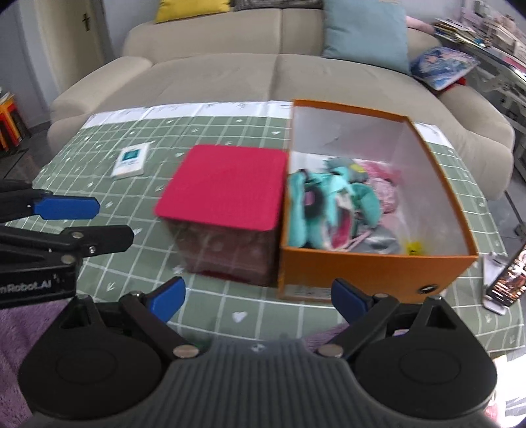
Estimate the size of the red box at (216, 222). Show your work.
Actual size ≈ 15.4 cm
Endpoints: (210, 274), (225, 146)
Size in pixels = √((225 − 210)² + (274 − 146)²) = 129 px
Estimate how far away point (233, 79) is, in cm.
73.5
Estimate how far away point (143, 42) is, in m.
1.023
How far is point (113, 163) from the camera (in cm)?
46.9
